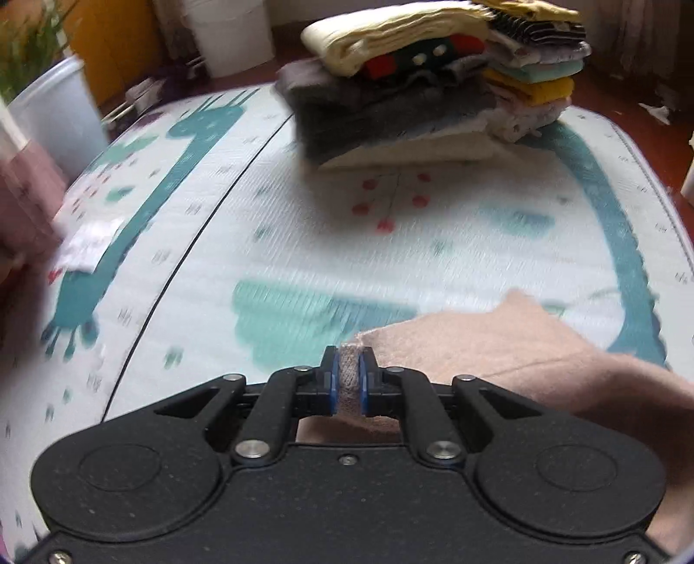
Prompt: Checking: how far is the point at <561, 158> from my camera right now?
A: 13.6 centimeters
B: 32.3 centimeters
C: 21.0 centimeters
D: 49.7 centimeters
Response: D

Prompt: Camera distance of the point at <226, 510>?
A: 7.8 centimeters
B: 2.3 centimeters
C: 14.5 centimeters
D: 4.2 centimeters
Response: D

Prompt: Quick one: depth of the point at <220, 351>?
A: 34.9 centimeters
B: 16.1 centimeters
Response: A

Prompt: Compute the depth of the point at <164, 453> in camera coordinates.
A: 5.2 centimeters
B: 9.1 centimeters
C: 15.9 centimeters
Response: A

